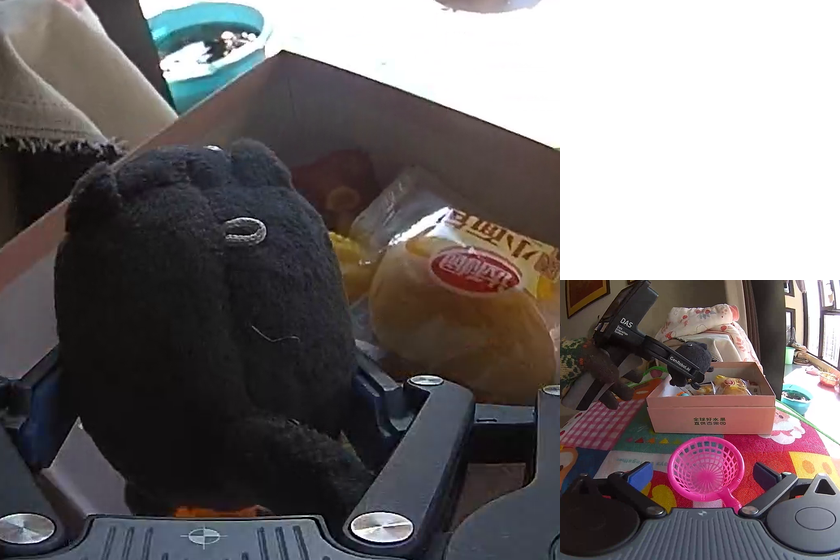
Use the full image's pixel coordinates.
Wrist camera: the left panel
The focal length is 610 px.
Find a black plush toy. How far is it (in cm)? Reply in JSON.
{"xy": [201, 311], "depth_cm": 10.1}
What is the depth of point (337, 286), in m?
0.12
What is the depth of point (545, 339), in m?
0.15
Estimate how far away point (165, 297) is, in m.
0.10
